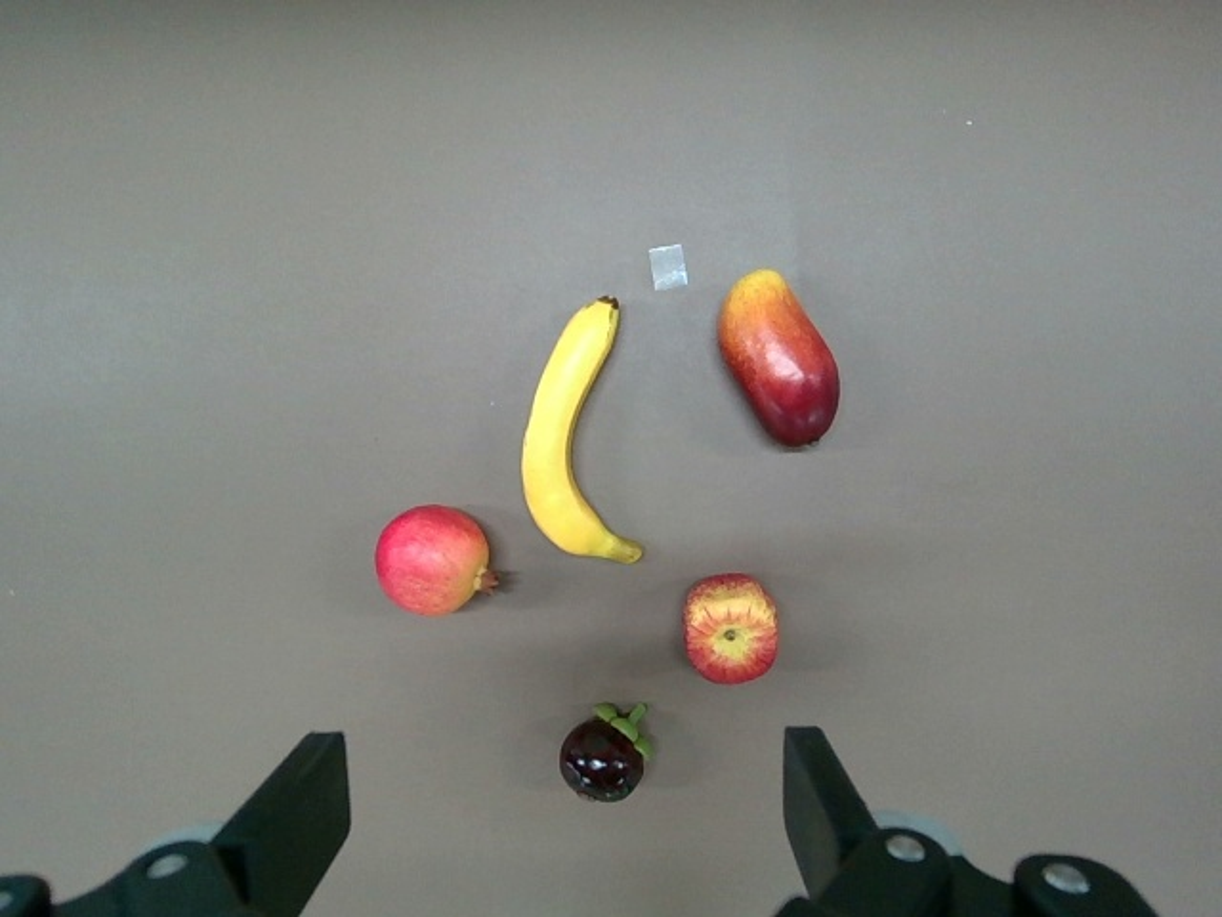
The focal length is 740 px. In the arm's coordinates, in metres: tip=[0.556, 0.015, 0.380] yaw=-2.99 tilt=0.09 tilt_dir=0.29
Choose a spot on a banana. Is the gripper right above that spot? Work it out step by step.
Banana: at (562, 514)
Spot straight below the gripper: (648, 498)
Offset right in the image: about -0.059 m
Offset up in the image: about -0.006 m
Image right, in the arm's axes = (cos(yaw), sin(yaw)) = (cos(-2.99), sin(-2.99)) = (-0.989, -0.151)
Image up, in the arm's axes = (-sin(yaw), cos(yaw)) = (0.151, -0.989)
Move = offset right * image right + offset up * image up = -0.059 * (-0.989, -0.151) + (-0.006) * (0.151, -0.989) = (0.057, 0.015) m
Target = tip + move = (0.556, 0.015) + (0.057, 0.015) = (0.613, 0.030) m
Distance to move = sqrt(0.057^2 + 0.015^2) = 0.059 m
Lined up (within 0.02 m)? 0.059 >= 0.02, so no
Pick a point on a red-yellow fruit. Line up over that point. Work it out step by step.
Red-yellow fruit: at (783, 363)
Spot straight below the gripper: (648, 498)
Offset right in the image: about 0.091 m
Offset up in the image: about 0.094 m
Image right, in the arm's axes = (cos(yaw), sin(yaw)) = (cos(-2.99), sin(-2.99)) = (-0.989, -0.151)
Image up, in the arm's axes = (-sin(yaw), cos(yaw)) = (0.151, -0.989)
Move = offset right * image right + offset up * image up = 0.091 * (-0.989, -0.151) + 0.094 * (0.151, -0.989) = (-0.076, -0.107) m
Target = tip + move = (0.556, 0.015) + (-0.076, -0.107) = (0.480, -0.092) m
Distance to move = sqrt((-0.076)^2 + (-0.107)^2) = 0.131 m
Lined up before the move (within 0.02 m)? 0.131 >= 0.02, so no
